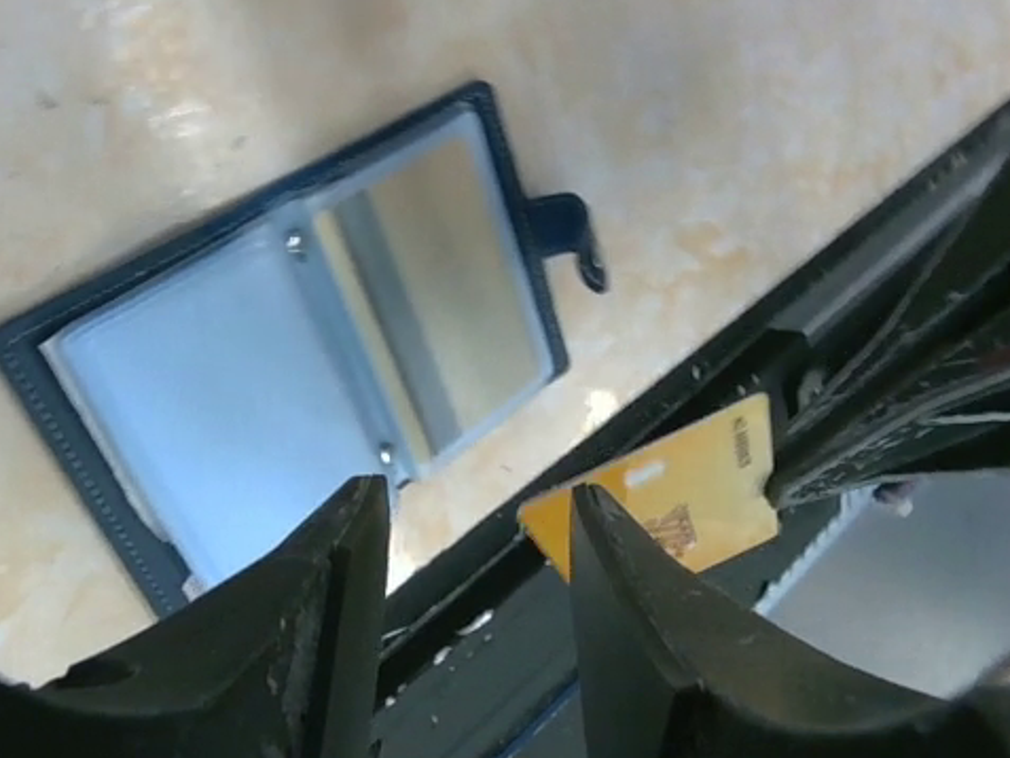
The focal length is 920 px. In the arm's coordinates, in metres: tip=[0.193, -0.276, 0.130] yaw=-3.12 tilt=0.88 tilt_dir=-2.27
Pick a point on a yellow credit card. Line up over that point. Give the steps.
Yellow credit card: pixel (691, 481)
Going straight down, the gripper lands at: (201, 377)
Error right in the image ~ 0.061 m
Error up in the image ~ -0.010 m
Image right, in the arm's axes = (cos(yaw), sin(yaw)) = (cos(-3.12), sin(-3.12)) = (-1.000, -0.022)
Image up, in the arm's axes = (-sin(yaw), cos(yaw)) = (0.022, -1.000)
Move = error right * image right + error up * image up = 0.061 * (-1.000, -0.022) + (-0.010) * (0.022, -1.000) = (-0.061, 0.009) m
New position = tip + move = (0.193, -0.276) + (-0.061, 0.009) = (0.132, -0.267) m
Distance to move = sqrt((-0.061)**2 + 0.009**2) = 0.062 m
Lined up before the move (within 0.02 m)? 0.062 >= 0.02, so no
